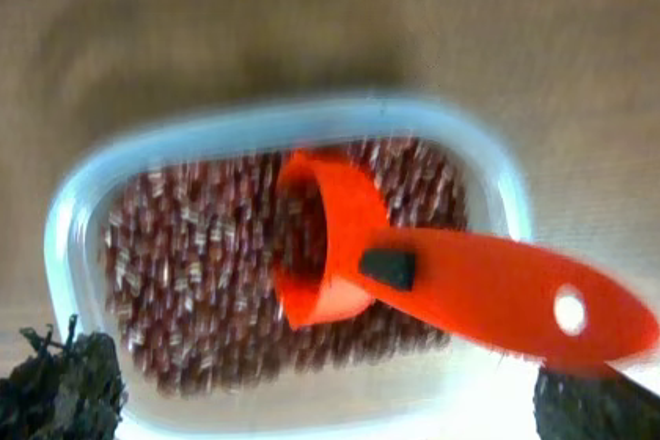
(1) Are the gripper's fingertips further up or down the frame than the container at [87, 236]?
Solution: Down
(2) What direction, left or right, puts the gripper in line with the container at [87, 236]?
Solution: Left
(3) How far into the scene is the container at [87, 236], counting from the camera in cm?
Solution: 17.2 centimetres
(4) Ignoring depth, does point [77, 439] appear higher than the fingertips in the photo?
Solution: No
